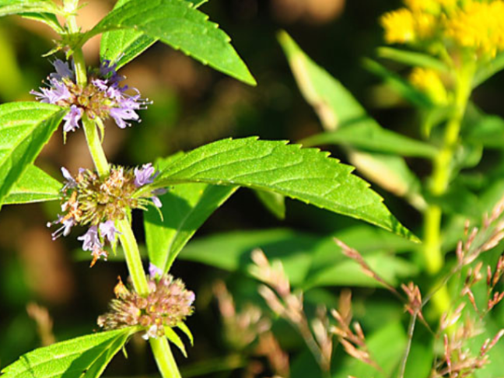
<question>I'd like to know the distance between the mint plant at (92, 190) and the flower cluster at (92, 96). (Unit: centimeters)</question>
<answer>1.5</answer>
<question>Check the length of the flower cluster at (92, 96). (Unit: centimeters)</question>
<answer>1.7</answer>
